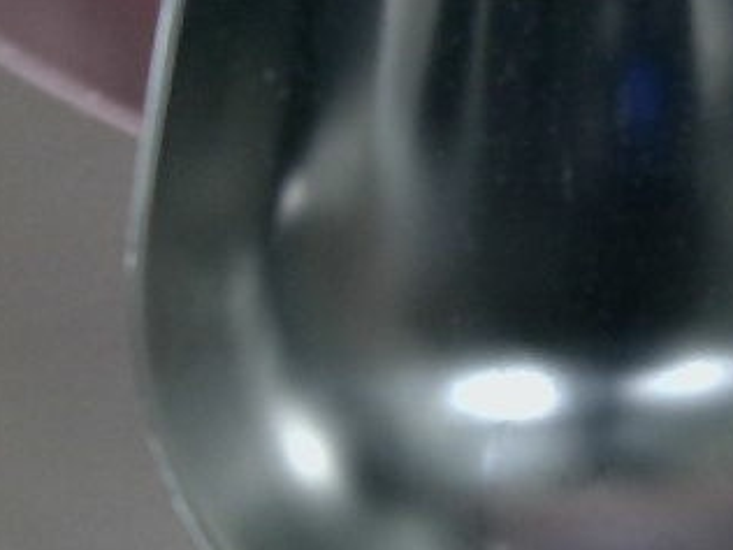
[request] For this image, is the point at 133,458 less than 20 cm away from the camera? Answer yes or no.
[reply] No
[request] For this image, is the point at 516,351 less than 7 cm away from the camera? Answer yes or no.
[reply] No
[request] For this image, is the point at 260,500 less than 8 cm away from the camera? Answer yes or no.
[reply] No
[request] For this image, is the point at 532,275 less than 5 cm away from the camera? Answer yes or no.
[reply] No
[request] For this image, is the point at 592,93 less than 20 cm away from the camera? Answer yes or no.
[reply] Yes
